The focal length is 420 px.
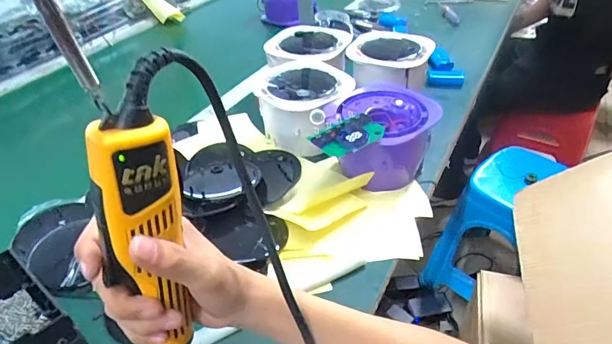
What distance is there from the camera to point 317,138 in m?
0.521

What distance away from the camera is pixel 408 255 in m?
0.500

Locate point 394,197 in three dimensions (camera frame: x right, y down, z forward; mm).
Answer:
(121, 36, 566)

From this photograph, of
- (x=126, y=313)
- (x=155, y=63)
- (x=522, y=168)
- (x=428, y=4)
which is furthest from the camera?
(x=428, y=4)

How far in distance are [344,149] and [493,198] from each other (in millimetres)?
694

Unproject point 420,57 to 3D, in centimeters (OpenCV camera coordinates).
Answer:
(19.8, -19.6, 71.8)

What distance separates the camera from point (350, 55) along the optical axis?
27.99 inches

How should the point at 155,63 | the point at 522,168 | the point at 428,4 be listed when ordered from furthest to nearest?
the point at 428,4, the point at 522,168, the point at 155,63

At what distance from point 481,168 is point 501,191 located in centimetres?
8.4

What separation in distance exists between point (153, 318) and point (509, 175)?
1034mm

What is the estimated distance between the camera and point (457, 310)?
1.251 m

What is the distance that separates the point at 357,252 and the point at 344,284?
0.050m

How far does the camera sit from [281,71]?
2.320 ft

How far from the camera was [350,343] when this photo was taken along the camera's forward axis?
1.039 ft

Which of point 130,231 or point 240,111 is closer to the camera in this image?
point 130,231

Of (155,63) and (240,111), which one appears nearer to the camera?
(155,63)

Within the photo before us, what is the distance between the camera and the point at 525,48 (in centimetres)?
134.5

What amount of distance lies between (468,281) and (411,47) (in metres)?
0.787

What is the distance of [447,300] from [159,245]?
1.215 meters

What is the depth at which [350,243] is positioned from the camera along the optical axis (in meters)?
0.506

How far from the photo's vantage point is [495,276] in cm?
98.3

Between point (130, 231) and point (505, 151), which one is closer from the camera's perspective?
point (130, 231)

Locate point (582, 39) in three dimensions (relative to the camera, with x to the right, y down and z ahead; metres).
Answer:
(0.884, -0.423, 1.302)
